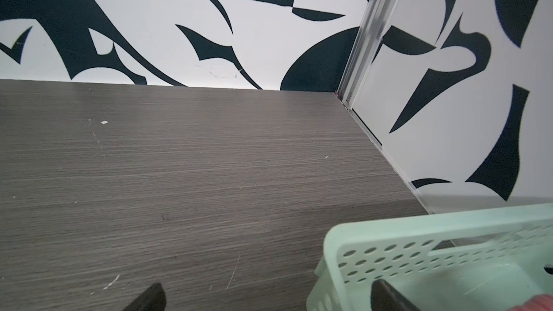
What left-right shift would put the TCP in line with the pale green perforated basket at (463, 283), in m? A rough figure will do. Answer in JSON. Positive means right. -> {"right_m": 0.18}
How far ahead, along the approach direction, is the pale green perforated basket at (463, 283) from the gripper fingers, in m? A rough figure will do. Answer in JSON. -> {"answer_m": 0.06}
